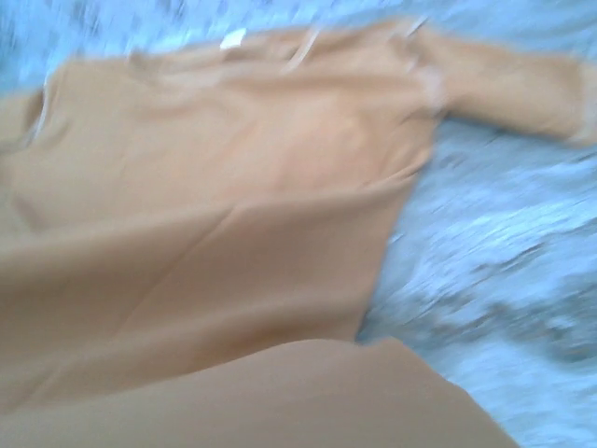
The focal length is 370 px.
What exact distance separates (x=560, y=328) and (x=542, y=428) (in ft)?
0.180

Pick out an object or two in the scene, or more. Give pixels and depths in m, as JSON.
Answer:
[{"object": "small white neck tag", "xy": [232, 37], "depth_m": 0.440}]

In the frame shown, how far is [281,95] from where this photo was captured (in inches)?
14.06

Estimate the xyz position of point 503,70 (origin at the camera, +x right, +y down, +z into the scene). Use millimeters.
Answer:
(185, -140, 327)

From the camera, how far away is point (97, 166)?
337mm

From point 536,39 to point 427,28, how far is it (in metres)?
0.105

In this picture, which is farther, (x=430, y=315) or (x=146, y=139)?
(x=146, y=139)

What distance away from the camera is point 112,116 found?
1.249 ft

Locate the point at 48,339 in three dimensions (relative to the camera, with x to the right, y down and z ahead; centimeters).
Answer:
(-16.6, 7.6, 23.9)

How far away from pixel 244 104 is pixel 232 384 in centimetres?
32.6

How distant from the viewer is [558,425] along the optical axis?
0.174 meters

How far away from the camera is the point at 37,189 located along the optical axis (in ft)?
1.087

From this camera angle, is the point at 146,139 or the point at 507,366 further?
the point at 146,139

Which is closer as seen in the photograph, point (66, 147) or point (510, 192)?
point (510, 192)

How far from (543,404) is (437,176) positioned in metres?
0.156

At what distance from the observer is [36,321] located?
0.242 m

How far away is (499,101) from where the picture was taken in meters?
0.300

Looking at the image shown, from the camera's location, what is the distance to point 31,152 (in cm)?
36.6
